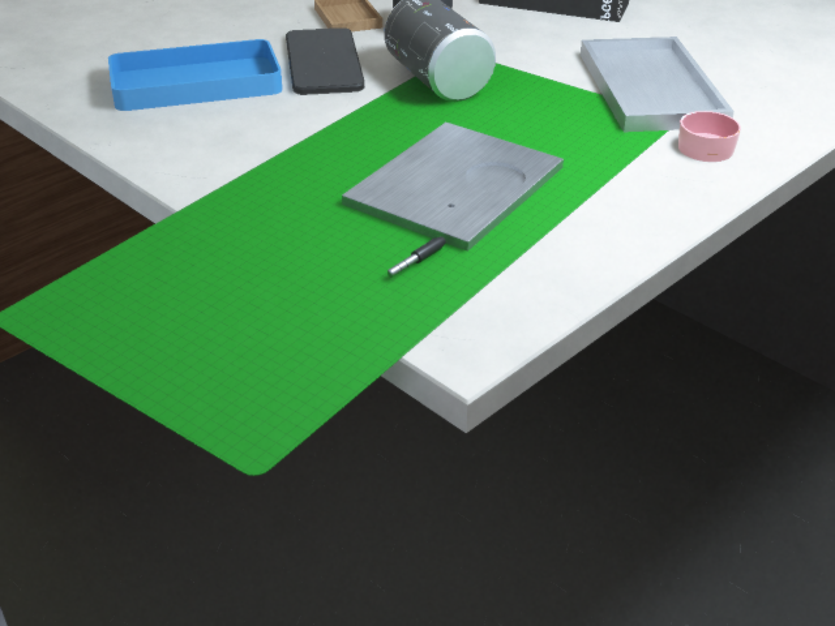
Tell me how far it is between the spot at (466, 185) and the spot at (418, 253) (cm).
11.2

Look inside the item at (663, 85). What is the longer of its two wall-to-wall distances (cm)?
16.7

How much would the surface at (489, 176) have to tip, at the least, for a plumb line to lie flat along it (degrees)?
90

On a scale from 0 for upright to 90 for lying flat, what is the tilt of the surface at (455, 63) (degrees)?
0

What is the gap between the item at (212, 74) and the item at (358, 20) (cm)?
9.4

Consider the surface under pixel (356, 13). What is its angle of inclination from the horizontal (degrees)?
6

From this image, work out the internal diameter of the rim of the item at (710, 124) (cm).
5.0

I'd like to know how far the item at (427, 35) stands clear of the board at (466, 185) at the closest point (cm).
4.9

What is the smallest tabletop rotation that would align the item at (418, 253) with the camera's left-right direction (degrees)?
48

